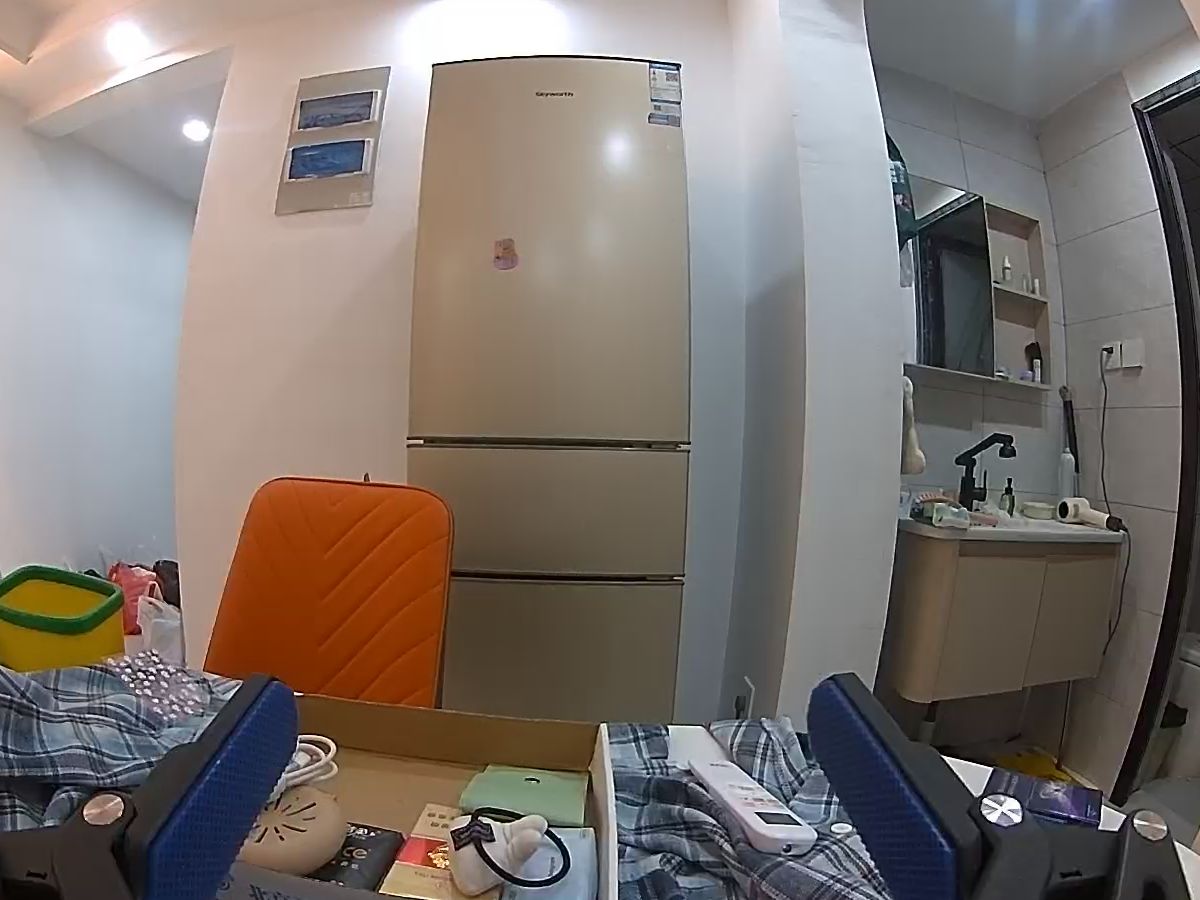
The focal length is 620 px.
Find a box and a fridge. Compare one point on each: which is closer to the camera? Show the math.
Box: pixel (402, 760), depth ≈ 39.4 cm
Fridge: pixel (552, 228), depth ≈ 105.7 cm
Compare the depths: 39.4 < 105.7
Closer: box
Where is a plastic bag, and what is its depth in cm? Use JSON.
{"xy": [158, 620], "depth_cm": 209.0}
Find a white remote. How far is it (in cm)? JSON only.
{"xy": [768, 823], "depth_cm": 28.8}
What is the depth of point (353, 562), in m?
0.70
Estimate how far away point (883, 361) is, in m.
1.13
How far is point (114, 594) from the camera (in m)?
0.44
